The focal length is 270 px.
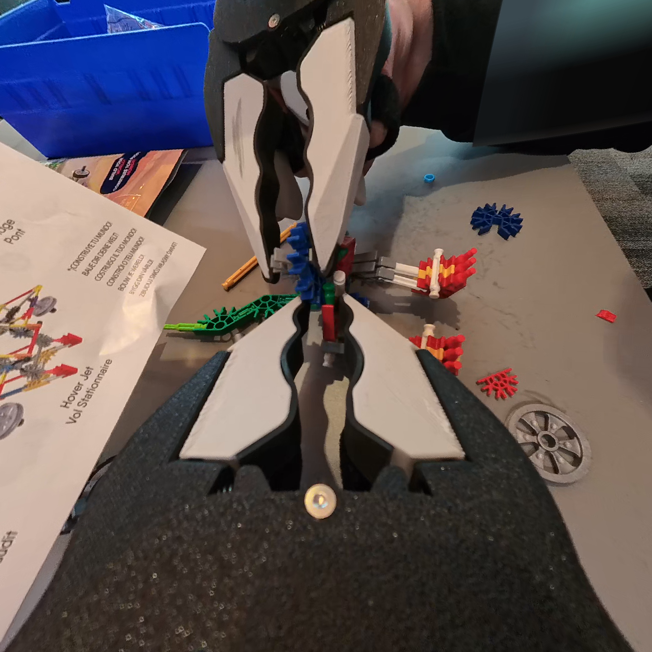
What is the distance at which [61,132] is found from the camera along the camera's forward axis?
319 mm

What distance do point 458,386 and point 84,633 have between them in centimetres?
8.7

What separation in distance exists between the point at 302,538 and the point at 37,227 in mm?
127

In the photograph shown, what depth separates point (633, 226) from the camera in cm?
116.7

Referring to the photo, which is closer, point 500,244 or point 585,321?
point 585,321

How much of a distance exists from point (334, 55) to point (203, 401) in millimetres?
143

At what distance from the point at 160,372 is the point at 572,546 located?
0.21 m

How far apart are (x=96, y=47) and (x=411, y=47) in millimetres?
278

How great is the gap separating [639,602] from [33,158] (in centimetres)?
65.8

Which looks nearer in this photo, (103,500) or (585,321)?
(103,500)

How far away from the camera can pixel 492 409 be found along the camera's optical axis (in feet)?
0.52

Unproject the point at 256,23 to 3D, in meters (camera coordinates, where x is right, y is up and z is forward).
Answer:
(-0.032, 0.138, 0.125)

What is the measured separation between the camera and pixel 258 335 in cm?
10.2

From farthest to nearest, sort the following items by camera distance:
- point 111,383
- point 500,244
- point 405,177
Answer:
point 405,177, point 500,244, point 111,383

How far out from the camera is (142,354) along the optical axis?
98 mm

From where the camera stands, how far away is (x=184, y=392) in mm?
79

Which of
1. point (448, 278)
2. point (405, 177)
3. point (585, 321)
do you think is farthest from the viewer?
point (405, 177)

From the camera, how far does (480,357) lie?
17.5cm

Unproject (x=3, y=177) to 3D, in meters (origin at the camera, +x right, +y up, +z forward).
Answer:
(-0.109, 0.050, 0.093)

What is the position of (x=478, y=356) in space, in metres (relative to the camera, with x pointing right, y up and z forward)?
(0.098, -0.020, 0.175)

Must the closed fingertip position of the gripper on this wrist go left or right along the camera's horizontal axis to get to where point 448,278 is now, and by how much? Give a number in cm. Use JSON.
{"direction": "right", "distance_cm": 6.7}

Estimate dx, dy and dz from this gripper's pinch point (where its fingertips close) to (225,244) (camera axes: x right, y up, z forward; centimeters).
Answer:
(-9.0, 5.8, 9.4)

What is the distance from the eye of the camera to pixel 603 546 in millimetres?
126

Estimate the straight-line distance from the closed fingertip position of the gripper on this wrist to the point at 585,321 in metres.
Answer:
0.17

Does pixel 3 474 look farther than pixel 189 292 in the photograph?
No

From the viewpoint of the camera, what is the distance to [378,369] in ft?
0.28

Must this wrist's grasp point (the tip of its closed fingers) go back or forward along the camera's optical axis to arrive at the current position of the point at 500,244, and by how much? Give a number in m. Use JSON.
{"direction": "forward", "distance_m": 0.067}
